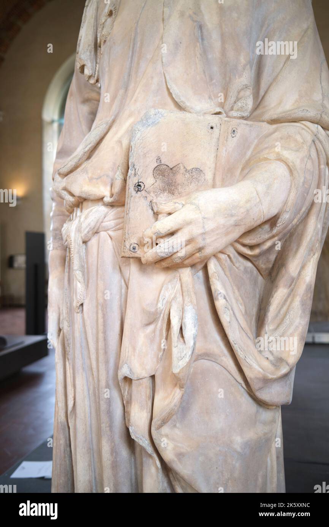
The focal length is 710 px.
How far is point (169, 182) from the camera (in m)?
2.000
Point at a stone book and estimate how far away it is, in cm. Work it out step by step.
Position in the image: (179, 163)
Opposite edges: (124, 210), (239, 119)
Apparent span = sqrt((239 - 124)^2 + (210 - 119)^2) = 147 px
Actual span ≈ 41.6 cm
Distance from the camera = focal length * actual span / apparent span = 710 * 41.6 / 147 = 200.9 cm
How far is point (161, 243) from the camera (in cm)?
189.6
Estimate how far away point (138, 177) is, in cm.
199.1
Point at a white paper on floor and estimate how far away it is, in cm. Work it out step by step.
Position in the image: (34, 469)
Opposite edges: (13, 472), (51, 468)
Apparent span = sqrt((51 - 13)^2 + (472 - 468)^2) = 38 px
Actual span ≈ 18.3 cm
Distance from the camera = focal length * actual span / apparent span = 710 * 18.3 / 38 = 341.9 cm
